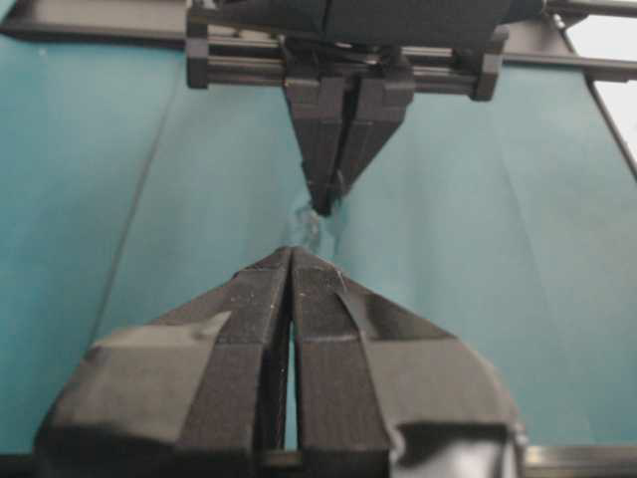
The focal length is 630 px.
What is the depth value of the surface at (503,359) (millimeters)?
Approximately 419 mm
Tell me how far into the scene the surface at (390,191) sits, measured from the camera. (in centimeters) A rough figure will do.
Approximately 53 cm
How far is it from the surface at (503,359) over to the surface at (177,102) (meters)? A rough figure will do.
Approximately 0.40 m
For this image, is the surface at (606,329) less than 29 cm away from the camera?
No
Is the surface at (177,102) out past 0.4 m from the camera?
Yes
